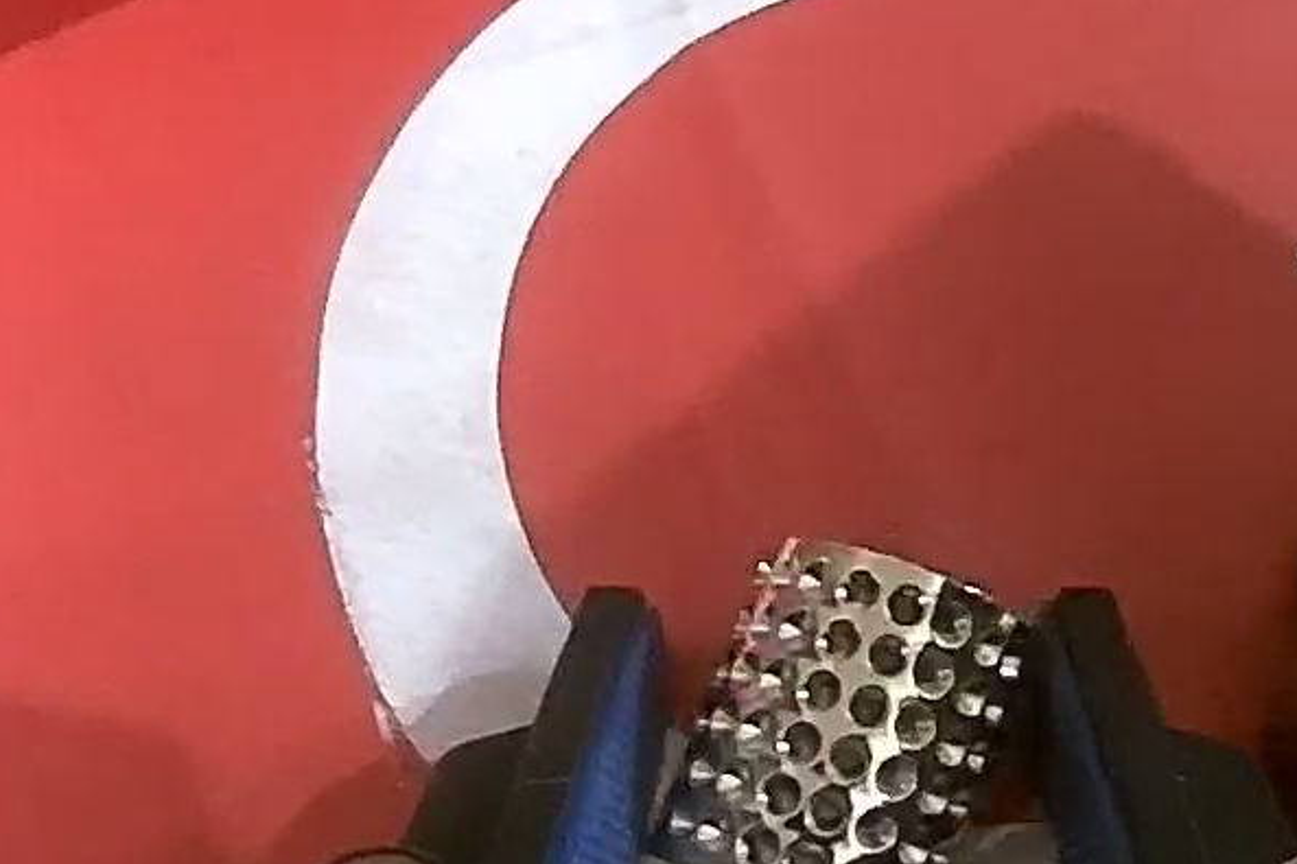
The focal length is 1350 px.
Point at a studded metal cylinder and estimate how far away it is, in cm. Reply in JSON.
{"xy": [854, 775], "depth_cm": 10.2}
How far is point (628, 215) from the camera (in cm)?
14.7
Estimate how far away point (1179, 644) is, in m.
0.129
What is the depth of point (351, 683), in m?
0.124
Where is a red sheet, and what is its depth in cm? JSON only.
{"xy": [854, 226], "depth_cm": 14.8}
